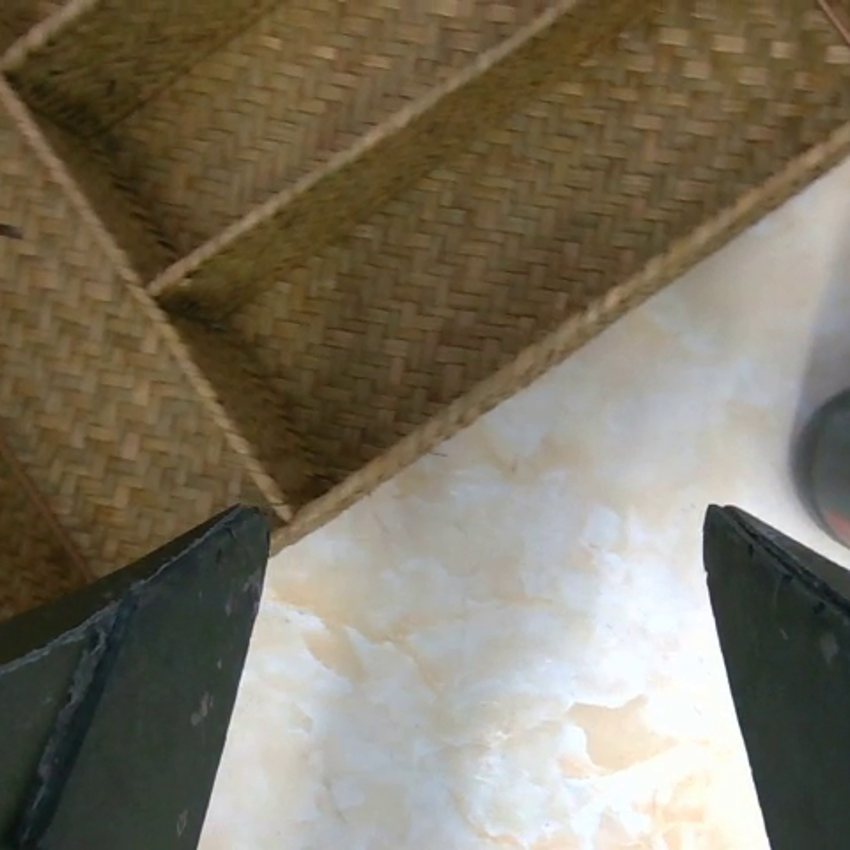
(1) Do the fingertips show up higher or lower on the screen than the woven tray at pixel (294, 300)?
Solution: lower
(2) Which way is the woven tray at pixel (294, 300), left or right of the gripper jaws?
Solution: left
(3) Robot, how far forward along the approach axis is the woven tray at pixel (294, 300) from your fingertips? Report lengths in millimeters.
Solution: 143
